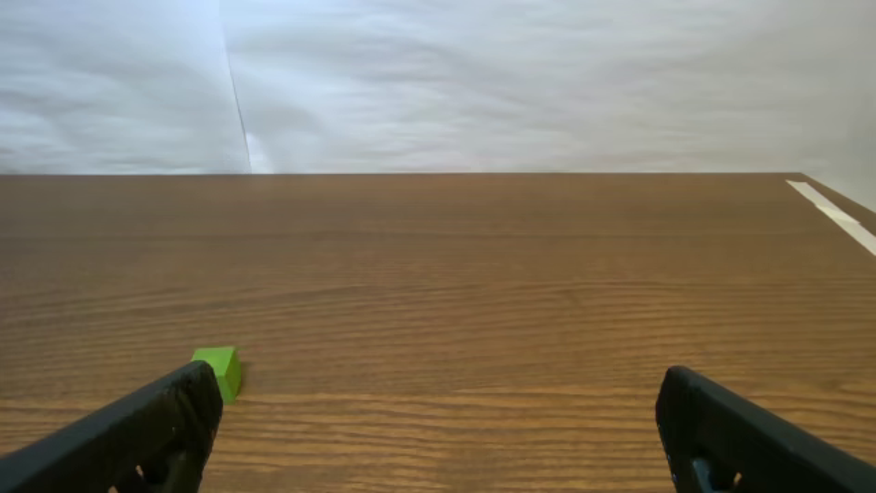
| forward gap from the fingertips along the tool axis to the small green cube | 156 mm |
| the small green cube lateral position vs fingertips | 149 mm left |
